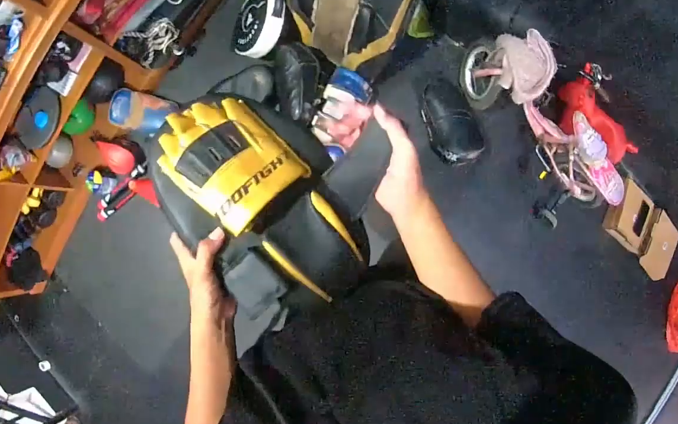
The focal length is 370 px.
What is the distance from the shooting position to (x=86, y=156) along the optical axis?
1.44 metres

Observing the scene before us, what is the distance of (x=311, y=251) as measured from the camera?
1.620 ft

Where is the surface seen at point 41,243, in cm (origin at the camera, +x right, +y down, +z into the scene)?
(-153.2, 19.6, 144.8)

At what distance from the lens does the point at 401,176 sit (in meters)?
0.46

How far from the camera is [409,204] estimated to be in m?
0.46

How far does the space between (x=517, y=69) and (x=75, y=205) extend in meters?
1.94

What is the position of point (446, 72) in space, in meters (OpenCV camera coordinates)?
(0.504, -0.593, 1.494)

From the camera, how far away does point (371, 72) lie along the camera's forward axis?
4.685ft

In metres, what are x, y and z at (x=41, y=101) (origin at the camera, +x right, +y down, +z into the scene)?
(-1.240, -0.477, 1.118)

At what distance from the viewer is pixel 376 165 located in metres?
0.48

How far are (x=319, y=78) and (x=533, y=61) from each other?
2.741ft

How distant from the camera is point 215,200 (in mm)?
433

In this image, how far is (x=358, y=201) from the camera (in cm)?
49.5

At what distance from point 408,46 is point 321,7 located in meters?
0.48

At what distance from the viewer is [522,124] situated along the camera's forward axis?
1.32 meters
